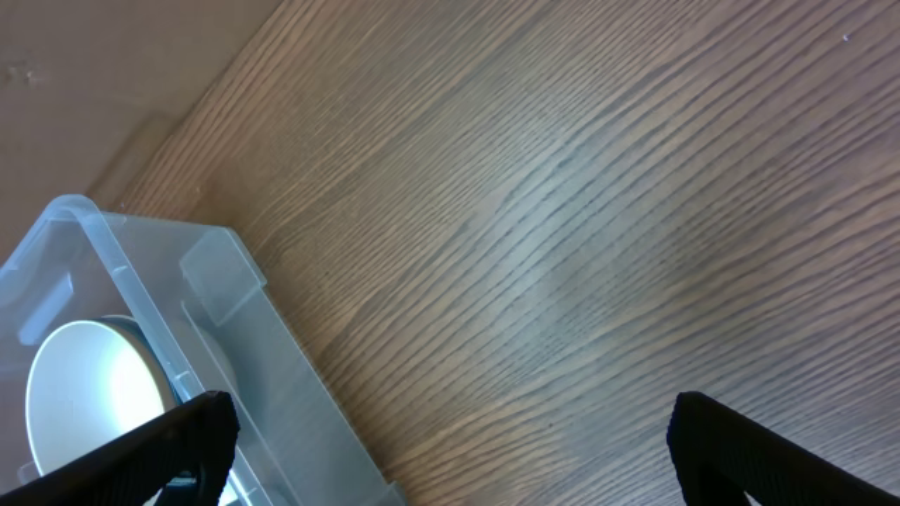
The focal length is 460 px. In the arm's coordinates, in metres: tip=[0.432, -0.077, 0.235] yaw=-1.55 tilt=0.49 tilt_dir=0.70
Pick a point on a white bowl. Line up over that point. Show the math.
White bowl: at (99, 392)
Spot straight below the gripper: (558, 284)
Gap right in the picture: about -0.374 m
Gap up in the picture: about -0.102 m
Picture right, in the arm's axes = (cos(yaw), sin(yaw)) = (cos(-1.55), sin(-1.55)) = (0.021, -1.000)
Picture up, in the arm's axes = (-sin(yaw), cos(yaw)) = (1.000, 0.021)
Move = gap right * picture right + gap up * picture up = -0.374 * (0.021, -1.000) + (-0.102) * (1.000, 0.021) = (-0.110, 0.372) m
Target = tip + move = (0.432, -0.077) + (-0.110, 0.372) = (0.322, 0.295) m
Distance to move = sqrt((-0.110)^2 + 0.372^2) = 0.388 m
Lined up already (within 0.02 m)? 0.388 >= 0.02, so no
